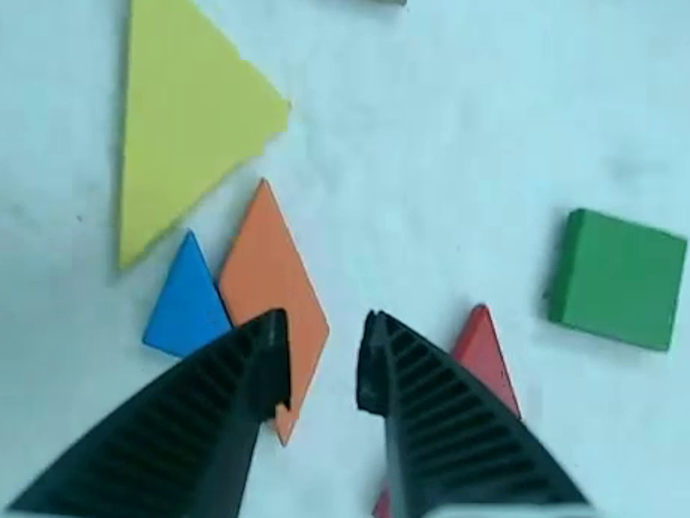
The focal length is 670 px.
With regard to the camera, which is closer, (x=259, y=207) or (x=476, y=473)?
(x=476, y=473)

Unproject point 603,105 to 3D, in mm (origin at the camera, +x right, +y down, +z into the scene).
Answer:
(79, -47, 207)

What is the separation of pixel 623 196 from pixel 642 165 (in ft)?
0.038

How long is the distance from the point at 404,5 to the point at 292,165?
6.0 cm

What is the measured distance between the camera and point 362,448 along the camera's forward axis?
0.640 feet

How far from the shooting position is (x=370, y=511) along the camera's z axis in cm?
19.5

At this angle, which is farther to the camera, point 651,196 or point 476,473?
point 651,196

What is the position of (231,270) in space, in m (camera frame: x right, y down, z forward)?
(-0.032, 0.003, 0.188)

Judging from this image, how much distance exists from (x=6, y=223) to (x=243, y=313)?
7.2 cm

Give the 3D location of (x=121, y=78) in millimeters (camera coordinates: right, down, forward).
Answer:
(-65, -53, 194)

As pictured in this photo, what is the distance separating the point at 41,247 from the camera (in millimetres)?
190

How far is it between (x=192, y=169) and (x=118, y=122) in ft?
0.091

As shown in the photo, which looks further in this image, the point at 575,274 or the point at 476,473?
the point at 575,274

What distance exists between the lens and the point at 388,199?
0.653ft

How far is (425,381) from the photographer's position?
0.106 m

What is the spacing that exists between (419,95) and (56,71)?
0.107 metres

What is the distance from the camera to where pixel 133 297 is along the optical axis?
191 millimetres

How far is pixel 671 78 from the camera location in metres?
0.209

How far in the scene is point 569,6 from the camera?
0.207 meters

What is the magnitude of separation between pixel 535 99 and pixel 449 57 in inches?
1.14

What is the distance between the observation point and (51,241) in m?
0.190
